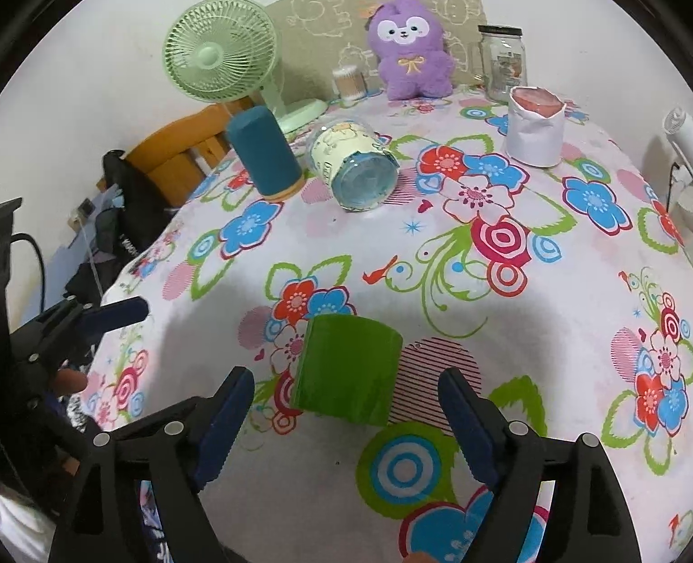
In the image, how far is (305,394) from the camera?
0.378 feet

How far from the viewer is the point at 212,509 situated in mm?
123

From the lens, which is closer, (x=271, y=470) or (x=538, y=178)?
(x=271, y=470)

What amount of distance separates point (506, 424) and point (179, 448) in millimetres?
100

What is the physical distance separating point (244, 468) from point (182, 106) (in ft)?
2.837

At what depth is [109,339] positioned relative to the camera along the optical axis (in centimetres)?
27.4

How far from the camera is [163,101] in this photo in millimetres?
558

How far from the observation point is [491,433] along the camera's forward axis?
0.066m

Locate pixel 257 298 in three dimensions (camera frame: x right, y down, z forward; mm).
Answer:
(-74, 13, 223)

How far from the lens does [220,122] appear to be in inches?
23.06

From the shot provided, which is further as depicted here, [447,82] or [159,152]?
[159,152]

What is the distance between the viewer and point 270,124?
24.6cm

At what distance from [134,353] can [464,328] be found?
32.6 centimetres

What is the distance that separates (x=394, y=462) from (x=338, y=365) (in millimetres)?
66

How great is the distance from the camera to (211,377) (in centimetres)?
19.0

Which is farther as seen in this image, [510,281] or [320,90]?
[320,90]

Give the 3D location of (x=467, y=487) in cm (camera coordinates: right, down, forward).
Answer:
(6.2, 10.3, 10.1)
